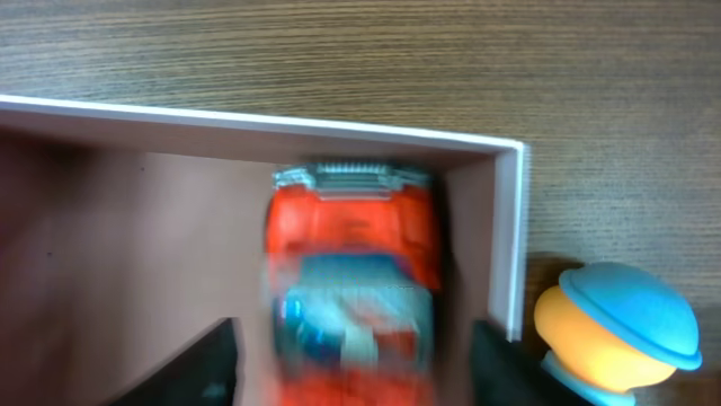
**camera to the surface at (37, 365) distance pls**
173 mm.

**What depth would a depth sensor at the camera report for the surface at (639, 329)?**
136 mm.

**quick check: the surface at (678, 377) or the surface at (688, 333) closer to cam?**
The surface at (688, 333).

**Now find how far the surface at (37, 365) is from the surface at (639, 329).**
263 mm.

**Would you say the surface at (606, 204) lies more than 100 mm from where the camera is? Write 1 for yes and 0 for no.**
1

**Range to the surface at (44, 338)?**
174 mm.

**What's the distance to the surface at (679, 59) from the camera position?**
187 mm.

